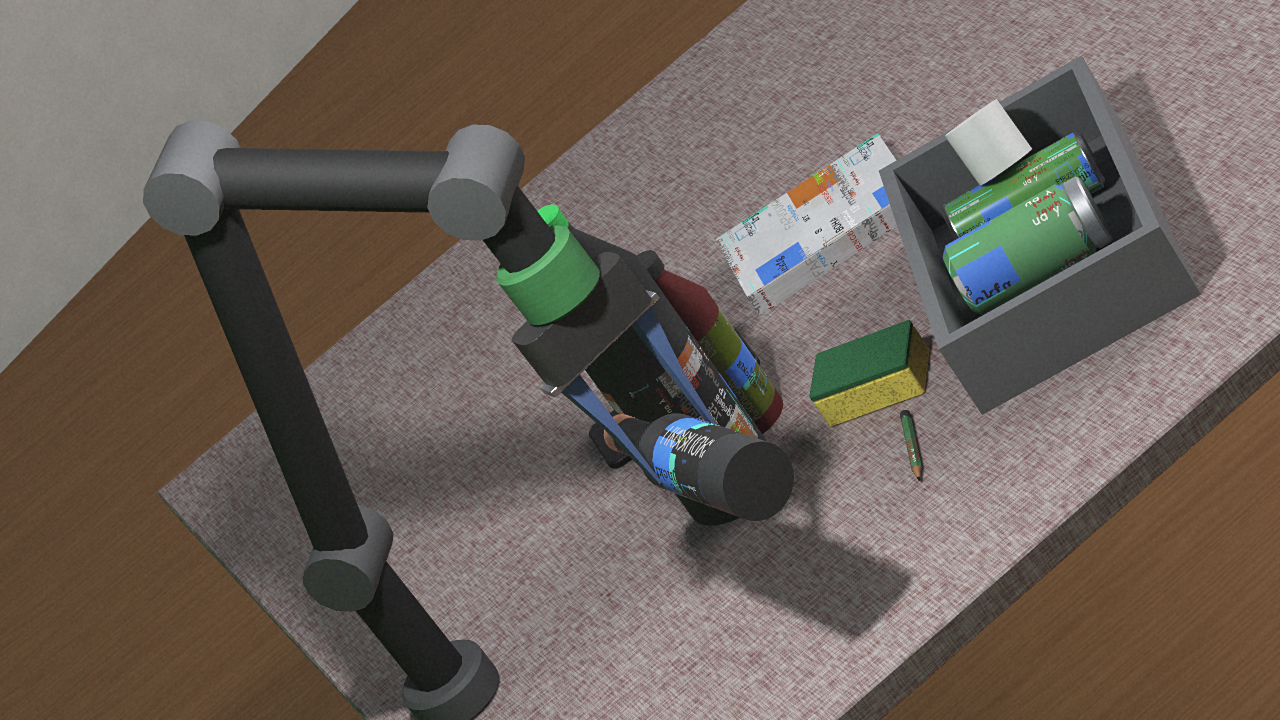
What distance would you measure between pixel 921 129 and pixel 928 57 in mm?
117

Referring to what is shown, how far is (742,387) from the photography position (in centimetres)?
319.1

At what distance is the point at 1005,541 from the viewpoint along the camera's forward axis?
9.588 feet

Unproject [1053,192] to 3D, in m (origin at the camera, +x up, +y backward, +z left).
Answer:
(0.137, -3.117, -0.339)

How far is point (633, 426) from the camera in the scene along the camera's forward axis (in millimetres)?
2982

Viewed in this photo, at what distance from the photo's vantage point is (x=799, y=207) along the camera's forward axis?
341.4 centimetres

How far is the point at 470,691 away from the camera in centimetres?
311.5

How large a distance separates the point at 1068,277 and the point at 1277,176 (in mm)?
217

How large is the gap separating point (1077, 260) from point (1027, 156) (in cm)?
18.3

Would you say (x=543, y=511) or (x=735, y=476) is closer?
(x=735, y=476)

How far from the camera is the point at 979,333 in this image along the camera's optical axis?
302.3 centimetres

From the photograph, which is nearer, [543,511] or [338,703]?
[543,511]

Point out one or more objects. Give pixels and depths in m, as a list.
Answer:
- bottle [711, 464]: 2.827 m
- jar [1026, 245]: 3.109 m

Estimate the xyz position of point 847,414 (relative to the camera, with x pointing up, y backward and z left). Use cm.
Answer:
(-4.5, -315.3, -17.2)

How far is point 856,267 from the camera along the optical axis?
3.33 meters

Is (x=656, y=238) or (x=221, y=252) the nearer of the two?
(x=221, y=252)

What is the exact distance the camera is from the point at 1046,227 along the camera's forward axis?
10.189ft

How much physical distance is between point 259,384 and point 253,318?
6.4cm
